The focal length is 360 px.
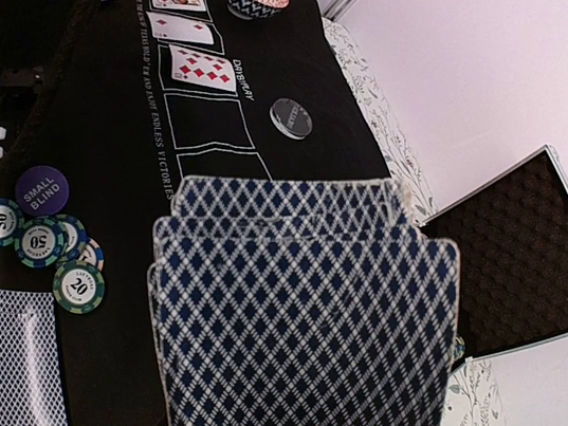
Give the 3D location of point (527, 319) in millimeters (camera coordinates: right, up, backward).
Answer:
(288, -128, -348)

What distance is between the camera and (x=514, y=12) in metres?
0.43

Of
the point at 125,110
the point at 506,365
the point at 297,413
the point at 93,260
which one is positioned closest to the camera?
the point at 297,413

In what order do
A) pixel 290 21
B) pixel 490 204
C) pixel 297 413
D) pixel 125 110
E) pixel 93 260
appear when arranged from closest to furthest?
pixel 297 413 → pixel 93 260 → pixel 125 110 → pixel 490 204 → pixel 290 21

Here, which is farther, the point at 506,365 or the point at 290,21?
the point at 290,21

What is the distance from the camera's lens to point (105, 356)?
0.22 meters

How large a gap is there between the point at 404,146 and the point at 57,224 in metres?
0.55

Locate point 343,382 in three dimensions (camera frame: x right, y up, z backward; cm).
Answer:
(1.1, -3.2, -6.2)

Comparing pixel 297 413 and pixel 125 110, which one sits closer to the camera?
pixel 297 413

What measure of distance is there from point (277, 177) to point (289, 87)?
0.537ft

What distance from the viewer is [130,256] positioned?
0.27 metres

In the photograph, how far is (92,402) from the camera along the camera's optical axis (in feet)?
0.67

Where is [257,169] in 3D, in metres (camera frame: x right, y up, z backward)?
(-0.028, 0.046, -0.382)

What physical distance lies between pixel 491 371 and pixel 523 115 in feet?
1.34

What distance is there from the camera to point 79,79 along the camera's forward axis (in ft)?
0.99

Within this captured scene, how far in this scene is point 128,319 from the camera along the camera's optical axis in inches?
9.69

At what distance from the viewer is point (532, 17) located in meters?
0.41

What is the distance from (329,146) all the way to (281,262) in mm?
429

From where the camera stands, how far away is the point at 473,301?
1.354 ft

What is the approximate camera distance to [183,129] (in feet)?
1.16

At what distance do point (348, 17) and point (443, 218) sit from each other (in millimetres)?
522

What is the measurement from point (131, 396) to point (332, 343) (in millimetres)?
226
